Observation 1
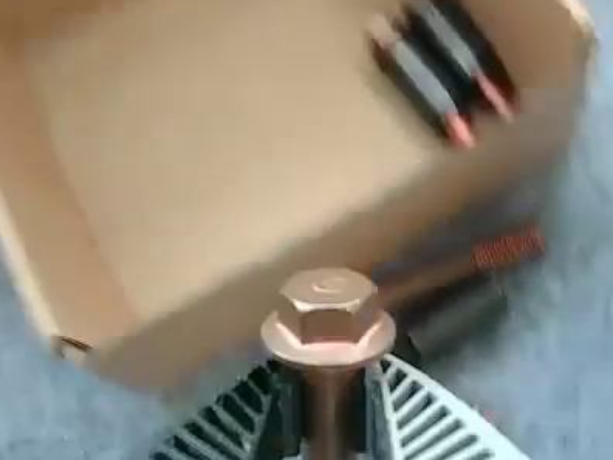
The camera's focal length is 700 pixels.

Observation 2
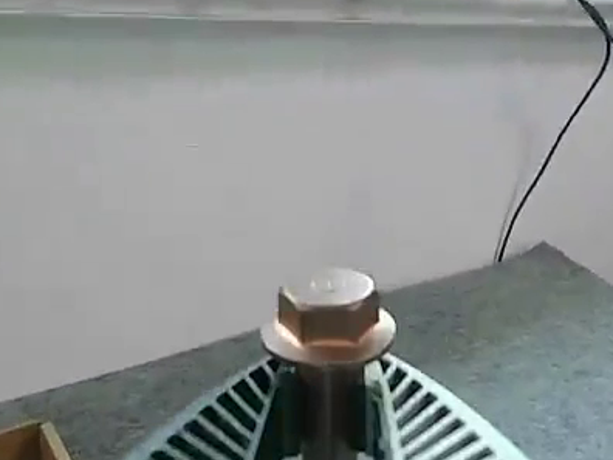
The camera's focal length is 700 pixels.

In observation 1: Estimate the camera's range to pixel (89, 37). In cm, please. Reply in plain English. About 31.7cm.
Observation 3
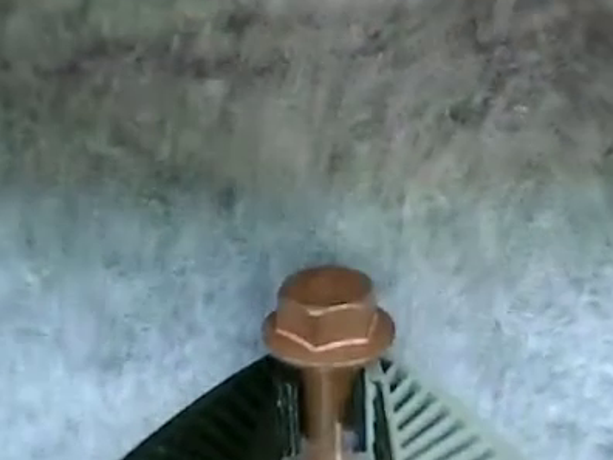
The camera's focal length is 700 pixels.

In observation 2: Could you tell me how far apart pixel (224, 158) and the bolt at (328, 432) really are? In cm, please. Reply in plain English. 35.9cm
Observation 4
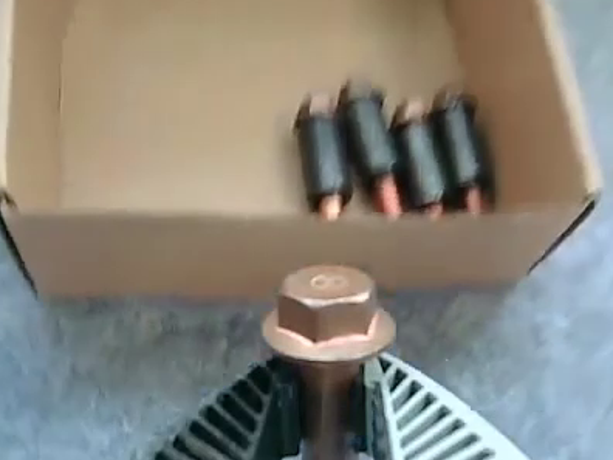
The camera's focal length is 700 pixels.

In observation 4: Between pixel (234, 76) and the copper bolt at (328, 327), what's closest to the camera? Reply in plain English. The copper bolt at (328, 327), I think.
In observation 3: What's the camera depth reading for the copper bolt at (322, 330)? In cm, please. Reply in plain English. Close to 10.1cm.
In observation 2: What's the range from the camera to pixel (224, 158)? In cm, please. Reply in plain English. Roughly 45.5cm.
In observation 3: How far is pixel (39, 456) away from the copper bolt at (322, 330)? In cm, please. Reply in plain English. They're about 6.0cm apart.
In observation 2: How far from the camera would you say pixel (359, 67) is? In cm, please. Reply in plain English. Roughly 48.7cm from the viewpoint.
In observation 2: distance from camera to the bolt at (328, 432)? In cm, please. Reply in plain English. 10.9cm or so.
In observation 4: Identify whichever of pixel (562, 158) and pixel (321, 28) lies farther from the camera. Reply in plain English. Looks like pixel (321, 28).
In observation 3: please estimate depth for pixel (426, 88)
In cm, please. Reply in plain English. Roughly 10.1cm from the viewpoint.
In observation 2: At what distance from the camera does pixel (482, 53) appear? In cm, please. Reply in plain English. The camera is 55.0cm from pixel (482, 53).
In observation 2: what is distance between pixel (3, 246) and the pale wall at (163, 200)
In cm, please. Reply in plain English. About 9.4cm, straight-line.
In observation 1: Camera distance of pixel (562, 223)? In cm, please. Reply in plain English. I'd estimate 23.7cm.
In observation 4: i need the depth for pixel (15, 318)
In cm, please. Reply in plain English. Close to 23.7cm.
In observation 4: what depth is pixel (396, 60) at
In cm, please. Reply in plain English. Roughly 30.3cm from the viewpoint.
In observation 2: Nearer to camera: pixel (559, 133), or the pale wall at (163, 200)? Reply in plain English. The pale wall at (163, 200) sits closer.
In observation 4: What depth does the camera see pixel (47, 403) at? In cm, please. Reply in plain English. I'd estimate 22.4cm.
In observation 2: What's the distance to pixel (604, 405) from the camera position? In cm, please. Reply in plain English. The depth is 48.3cm.
